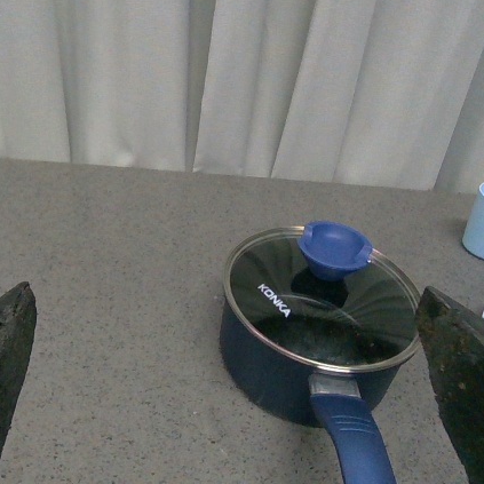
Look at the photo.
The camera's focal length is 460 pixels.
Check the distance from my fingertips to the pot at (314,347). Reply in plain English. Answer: The gap is 26.1 cm.
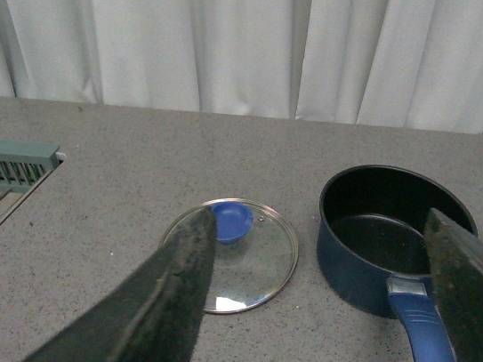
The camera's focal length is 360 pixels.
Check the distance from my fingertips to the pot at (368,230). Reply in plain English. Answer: The gap is 39.3 cm.
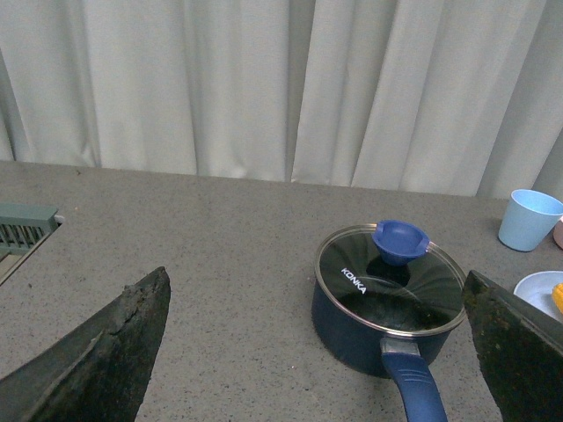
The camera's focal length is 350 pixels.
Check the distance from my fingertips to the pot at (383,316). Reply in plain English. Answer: The gap is 26.1 cm.
